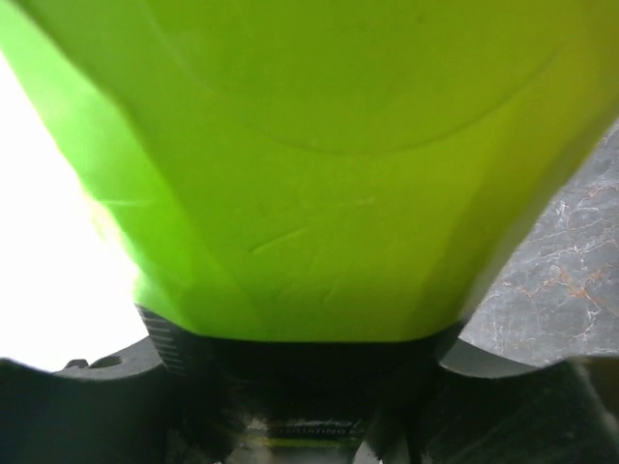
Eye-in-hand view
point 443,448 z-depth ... 2.2 inches
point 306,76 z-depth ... 1.7 inches
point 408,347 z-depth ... 2.5 inches
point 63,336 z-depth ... 25.0 inches
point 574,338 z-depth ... 11.0 inches
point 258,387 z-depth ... 2.6 inches
